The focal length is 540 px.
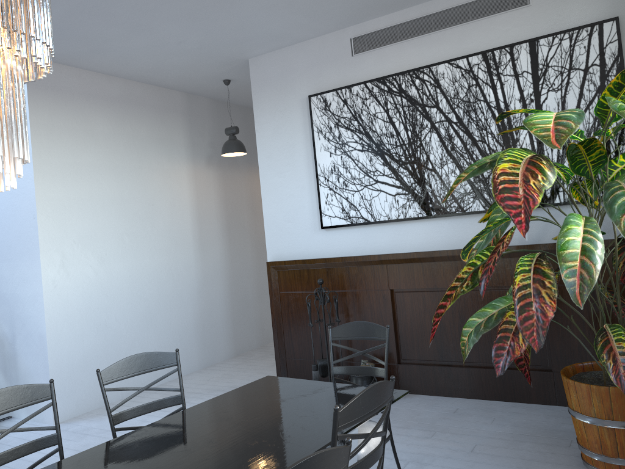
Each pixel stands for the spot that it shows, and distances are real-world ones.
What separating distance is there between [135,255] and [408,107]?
3.19 meters

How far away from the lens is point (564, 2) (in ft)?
13.1

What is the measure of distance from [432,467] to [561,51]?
9.93 feet

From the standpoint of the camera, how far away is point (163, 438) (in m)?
2.21

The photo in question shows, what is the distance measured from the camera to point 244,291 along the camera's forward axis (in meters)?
7.15

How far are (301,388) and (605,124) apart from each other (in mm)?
2127

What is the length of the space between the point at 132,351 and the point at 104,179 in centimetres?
178

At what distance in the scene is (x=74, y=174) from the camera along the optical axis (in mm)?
5190

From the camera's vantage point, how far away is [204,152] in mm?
6767

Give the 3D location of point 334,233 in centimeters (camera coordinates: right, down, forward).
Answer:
(20, 20, 508)

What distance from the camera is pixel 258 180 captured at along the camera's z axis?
765 cm

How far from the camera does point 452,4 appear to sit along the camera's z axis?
4.44m

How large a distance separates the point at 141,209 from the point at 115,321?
3.97ft

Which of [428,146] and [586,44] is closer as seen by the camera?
[586,44]

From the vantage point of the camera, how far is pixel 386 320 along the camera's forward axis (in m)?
4.78

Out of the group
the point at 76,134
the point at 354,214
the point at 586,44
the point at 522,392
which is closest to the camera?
the point at 586,44

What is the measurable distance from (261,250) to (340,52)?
3.38 metres

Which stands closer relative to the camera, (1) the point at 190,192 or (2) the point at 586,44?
(2) the point at 586,44

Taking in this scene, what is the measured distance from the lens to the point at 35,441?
227 cm

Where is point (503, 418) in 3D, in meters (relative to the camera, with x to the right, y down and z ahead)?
(1.39, 1.49, 3.92)

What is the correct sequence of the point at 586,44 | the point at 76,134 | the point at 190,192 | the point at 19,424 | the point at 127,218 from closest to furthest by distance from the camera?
the point at 19,424 < the point at 586,44 < the point at 76,134 < the point at 127,218 < the point at 190,192

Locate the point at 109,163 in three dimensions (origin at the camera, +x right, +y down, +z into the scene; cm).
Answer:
(-208, -50, 555)

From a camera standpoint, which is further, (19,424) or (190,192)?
(190,192)
